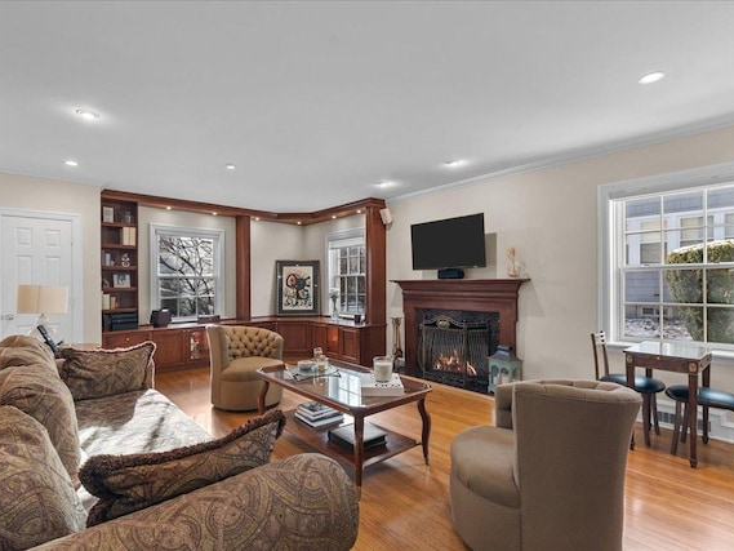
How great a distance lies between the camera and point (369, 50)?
2.16 metres

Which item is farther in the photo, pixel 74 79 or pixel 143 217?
pixel 143 217

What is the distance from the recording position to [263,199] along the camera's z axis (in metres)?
5.89

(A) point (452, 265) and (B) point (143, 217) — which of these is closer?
(A) point (452, 265)

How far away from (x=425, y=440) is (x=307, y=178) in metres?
3.22

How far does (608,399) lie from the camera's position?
1660 millimetres

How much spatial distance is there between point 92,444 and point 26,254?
3.56 meters

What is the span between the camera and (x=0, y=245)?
4.25 meters

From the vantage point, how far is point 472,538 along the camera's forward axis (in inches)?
75.8

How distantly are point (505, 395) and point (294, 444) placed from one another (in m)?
1.67

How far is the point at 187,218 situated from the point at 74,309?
211 centimetres

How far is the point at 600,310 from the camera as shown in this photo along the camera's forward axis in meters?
3.80

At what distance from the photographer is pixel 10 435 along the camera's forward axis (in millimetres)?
1087

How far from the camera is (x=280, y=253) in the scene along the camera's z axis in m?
7.29

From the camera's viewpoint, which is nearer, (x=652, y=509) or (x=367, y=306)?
(x=652, y=509)

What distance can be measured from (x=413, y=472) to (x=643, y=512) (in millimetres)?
1324

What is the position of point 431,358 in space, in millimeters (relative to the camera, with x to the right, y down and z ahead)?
(844, 1083, 5247)

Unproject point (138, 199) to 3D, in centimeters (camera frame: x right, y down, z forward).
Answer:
(-317, -106, 547)

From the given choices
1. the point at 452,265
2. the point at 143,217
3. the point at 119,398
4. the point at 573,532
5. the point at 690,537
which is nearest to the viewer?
the point at 573,532

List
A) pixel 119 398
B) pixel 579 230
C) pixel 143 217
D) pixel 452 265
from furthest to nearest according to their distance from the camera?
1. pixel 143 217
2. pixel 452 265
3. pixel 579 230
4. pixel 119 398

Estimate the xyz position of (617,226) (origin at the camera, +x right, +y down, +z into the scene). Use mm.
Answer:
(2380, -468, 3835)

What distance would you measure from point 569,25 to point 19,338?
12.0 ft

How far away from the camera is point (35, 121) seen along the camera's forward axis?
303 centimetres
